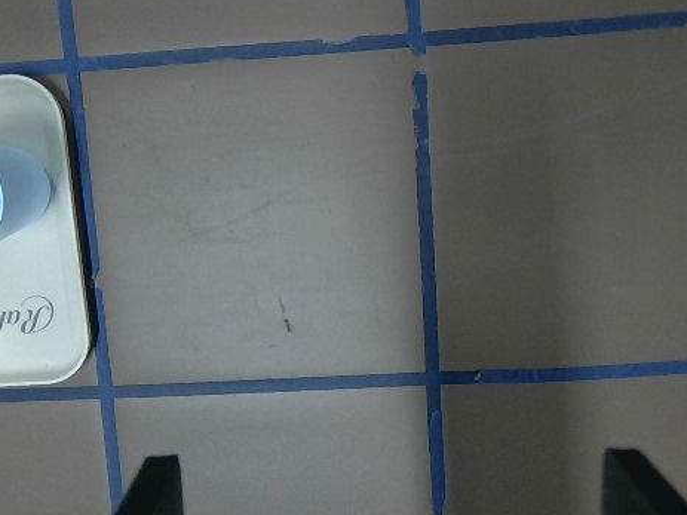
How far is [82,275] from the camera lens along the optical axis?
1.622ft

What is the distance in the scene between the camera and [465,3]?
1.484ft

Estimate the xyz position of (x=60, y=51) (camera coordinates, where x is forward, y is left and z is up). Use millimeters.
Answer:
(469, 197, 143)

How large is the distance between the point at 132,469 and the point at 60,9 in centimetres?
33.8

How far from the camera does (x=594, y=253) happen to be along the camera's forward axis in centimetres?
48.0

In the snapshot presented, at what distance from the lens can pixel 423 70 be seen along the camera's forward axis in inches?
18.17

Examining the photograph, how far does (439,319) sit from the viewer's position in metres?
0.493

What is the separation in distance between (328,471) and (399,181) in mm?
220

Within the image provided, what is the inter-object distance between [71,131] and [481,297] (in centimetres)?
31.2

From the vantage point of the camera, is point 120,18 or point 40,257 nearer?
point 120,18

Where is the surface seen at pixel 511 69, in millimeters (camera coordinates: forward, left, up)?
(459, -113, 127)

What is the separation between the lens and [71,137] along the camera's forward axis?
0.481m

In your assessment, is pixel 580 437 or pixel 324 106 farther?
pixel 580 437

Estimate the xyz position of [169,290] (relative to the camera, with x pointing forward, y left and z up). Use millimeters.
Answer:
(498, 125, -23)

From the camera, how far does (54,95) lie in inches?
18.70

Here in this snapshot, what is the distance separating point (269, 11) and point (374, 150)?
119 mm

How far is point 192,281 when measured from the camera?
0.496 metres

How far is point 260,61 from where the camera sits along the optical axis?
1.525ft

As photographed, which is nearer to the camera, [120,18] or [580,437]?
[120,18]

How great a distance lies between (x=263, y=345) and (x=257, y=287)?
4.3cm

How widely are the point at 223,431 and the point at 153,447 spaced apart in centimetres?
5.5
